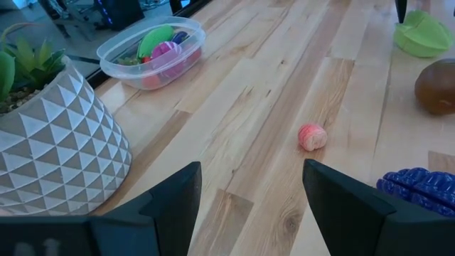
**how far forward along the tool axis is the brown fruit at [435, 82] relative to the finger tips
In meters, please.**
0.132 meters.

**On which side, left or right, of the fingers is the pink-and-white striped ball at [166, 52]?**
Left.

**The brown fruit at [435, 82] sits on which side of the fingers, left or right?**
Right.

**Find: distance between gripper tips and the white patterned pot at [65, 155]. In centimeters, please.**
17.2 centimeters.

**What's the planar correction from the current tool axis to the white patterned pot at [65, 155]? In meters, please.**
Left by 0.150 meters / down by 0.031 meters.

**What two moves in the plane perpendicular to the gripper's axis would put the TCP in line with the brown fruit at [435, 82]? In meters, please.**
Right by 0.193 meters / up by 0.023 meters.

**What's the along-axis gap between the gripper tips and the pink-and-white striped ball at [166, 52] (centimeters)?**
26.3 centimeters.

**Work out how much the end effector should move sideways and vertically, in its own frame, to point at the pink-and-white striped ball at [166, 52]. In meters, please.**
Left by 0.105 meters / up by 0.048 meters.

